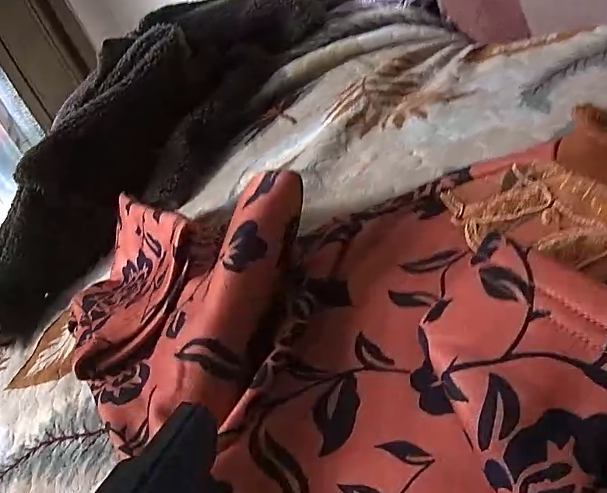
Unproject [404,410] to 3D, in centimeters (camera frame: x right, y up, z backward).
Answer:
(3.8, -6.4, -17.6)

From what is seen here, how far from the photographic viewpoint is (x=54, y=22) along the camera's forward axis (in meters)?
0.97

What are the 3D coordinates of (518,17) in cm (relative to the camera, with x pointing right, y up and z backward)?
(22.7, 26.4, -45.4)

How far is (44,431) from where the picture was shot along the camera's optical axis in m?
0.31

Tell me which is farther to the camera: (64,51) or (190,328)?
(64,51)

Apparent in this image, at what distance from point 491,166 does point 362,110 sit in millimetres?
181

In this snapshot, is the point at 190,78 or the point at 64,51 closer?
the point at 190,78

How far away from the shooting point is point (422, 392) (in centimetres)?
17.8

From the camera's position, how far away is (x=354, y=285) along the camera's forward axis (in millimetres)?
242

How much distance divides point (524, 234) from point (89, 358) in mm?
248

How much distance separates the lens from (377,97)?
421mm

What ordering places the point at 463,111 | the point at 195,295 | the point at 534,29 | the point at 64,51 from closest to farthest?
1. the point at 195,295
2. the point at 463,111
3. the point at 534,29
4. the point at 64,51

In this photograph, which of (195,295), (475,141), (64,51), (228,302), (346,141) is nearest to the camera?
(228,302)

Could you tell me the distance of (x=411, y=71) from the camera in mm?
448

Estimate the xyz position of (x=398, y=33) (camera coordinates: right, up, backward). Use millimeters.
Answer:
(98, 248, -506)

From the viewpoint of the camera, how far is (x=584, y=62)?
0.33 meters

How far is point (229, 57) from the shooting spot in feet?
1.86

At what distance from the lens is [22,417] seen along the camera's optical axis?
34.2 centimetres

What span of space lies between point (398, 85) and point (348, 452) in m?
0.36

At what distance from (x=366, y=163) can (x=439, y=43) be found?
23.6cm

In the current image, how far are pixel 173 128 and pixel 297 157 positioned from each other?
7.35 inches

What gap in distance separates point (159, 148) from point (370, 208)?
1.019 feet

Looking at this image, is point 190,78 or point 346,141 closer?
point 346,141
